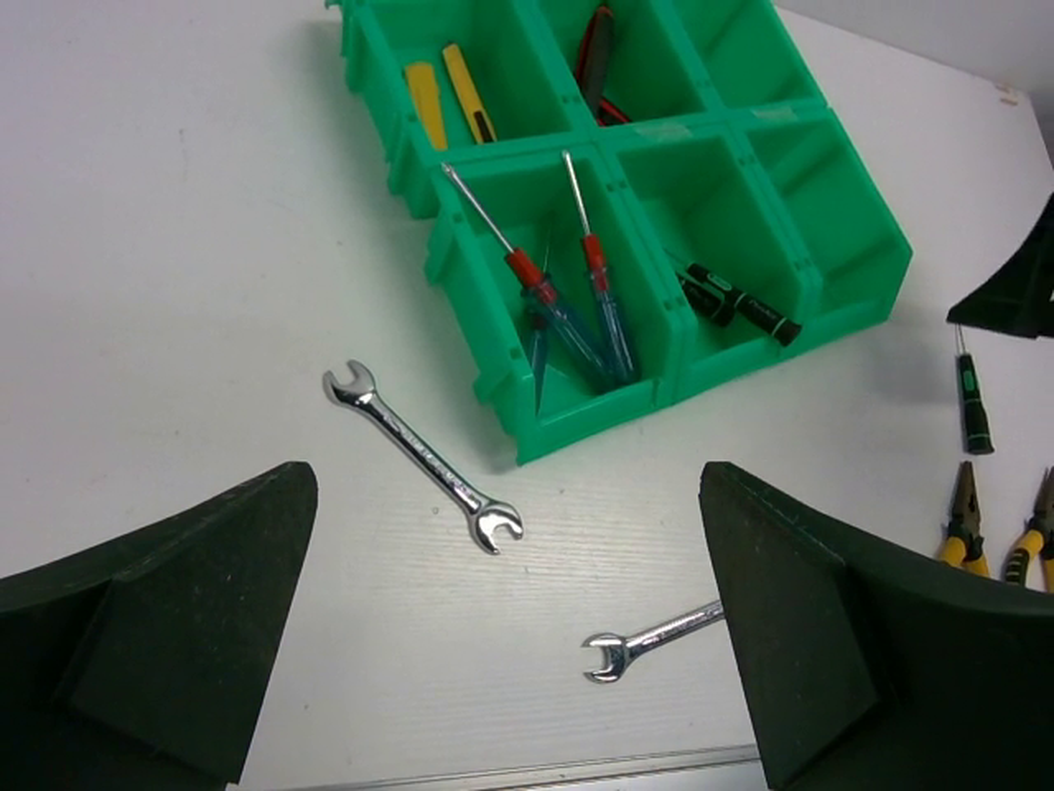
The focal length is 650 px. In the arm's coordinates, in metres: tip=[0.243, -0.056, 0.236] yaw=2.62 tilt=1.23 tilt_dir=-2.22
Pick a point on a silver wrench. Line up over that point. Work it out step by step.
Silver wrench: pixel (488, 514)
Where the gripper would land: (384, 564)
Gap right in the image ≈ 0.062 m
Gap up in the image ≈ 0.032 m
Image right, in the arm's axes = (cos(yaw), sin(yaw)) = (cos(2.62), sin(2.62)) = (-0.867, 0.498)
Image up, in the arm's axes = (-sin(yaw), cos(yaw)) = (-0.498, -0.867)
Move = gap right · image right + gap up · image up = 0.062 · (-0.867, 0.498) + 0.032 · (-0.498, -0.867) = (-0.070, 0.003) m
New position = tip + move = (0.243, -0.056) + (-0.070, 0.003) = (0.173, -0.053) m
Distance to move = √((-0.070)² + 0.003²) = 0.070 m
Lined up before moving (within 0.02 m)? 0.070 ≥ 0.02, so no
